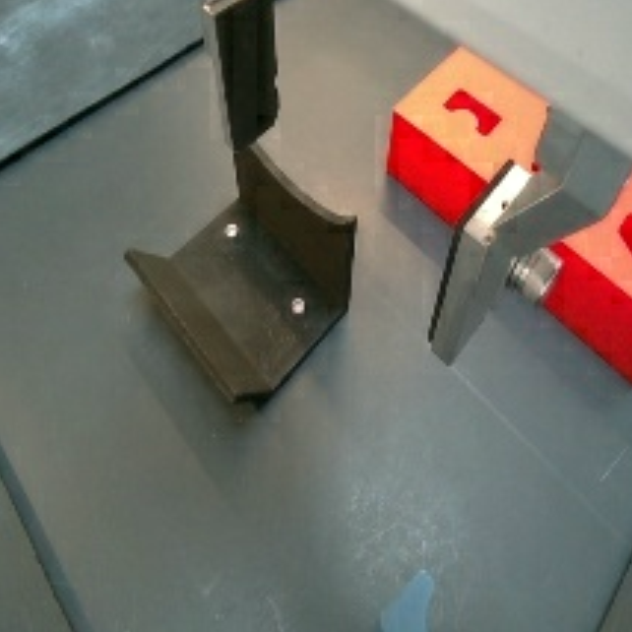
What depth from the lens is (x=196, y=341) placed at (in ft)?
0.947

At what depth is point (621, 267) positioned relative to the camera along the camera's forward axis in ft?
0.978

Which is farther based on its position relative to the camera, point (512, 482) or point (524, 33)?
point (512, 482)

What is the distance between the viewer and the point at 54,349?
1.074 feet

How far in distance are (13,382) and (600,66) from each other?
36.0 cm

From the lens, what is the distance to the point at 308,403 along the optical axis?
311 mm

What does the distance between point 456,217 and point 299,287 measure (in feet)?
0.443

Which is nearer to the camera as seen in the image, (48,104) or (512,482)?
(512,482)

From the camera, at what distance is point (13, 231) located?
1.226ft

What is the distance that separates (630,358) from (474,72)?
209 mm

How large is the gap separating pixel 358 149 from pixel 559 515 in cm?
27.0

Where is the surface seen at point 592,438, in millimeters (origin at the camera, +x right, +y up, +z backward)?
(182, -61, -301)

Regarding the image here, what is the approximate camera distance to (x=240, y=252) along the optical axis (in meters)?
0.357

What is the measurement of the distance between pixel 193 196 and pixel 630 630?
0.367m

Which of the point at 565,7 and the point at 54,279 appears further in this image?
the point at 54,279

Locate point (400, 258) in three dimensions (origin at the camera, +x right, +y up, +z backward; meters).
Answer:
(0.067, 0.034, -0.364)

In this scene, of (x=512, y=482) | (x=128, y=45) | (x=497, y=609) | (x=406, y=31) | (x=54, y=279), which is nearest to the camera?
(x=497, y=609)

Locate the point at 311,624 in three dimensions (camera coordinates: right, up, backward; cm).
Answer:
(-0.2, -12.8, -25.5)

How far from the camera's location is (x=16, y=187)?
0.395 meters

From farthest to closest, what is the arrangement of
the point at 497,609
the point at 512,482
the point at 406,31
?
1. the point at 406,31
2. the point at 512,482
3. the point at 497,609

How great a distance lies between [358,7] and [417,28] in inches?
2.78

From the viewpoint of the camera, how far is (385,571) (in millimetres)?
267

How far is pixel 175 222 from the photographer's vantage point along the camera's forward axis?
0.379 m
